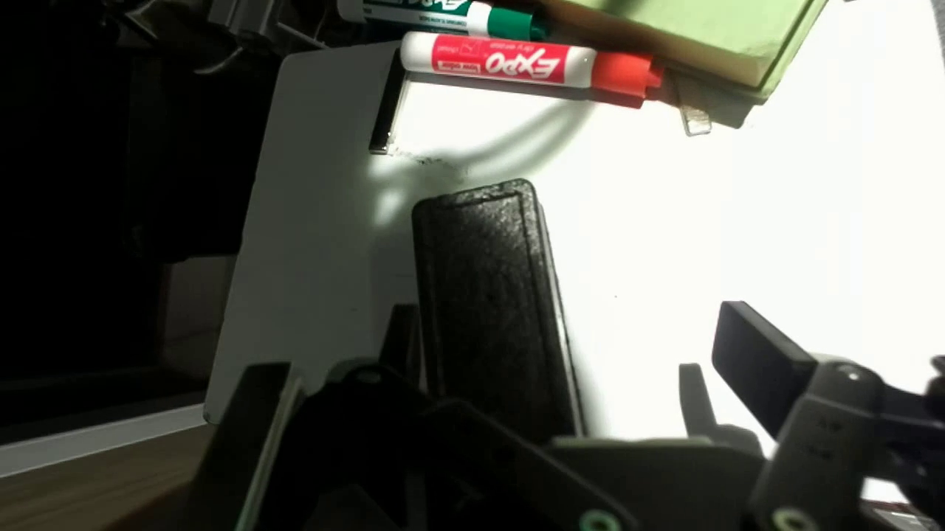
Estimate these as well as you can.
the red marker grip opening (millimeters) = 16
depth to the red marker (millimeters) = 234
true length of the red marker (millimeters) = 118
